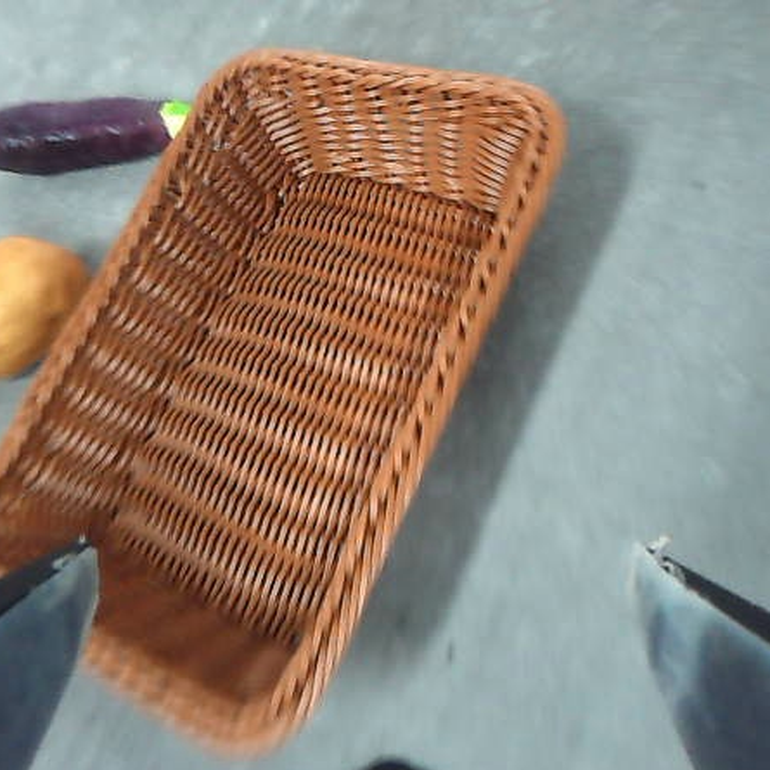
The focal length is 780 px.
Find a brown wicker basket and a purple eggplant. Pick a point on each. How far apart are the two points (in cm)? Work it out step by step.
Brown wicker basket: pixel (232, 416), depth: about 37.1 cm
Purple eggplant: pixel (44, 137), depth: about 44.7 cm
Gap across the image: about 20.0 cm
Depth gap = 44.7 - 37.1 = 7.6 cm
Distance = sqrt(gap across the image^2 + depth gap^2) = sqrt(20.0^2 + 7.6^2) = 21.4 cm
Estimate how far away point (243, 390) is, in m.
0.375
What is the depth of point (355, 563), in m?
0.280
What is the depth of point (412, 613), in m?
0.328
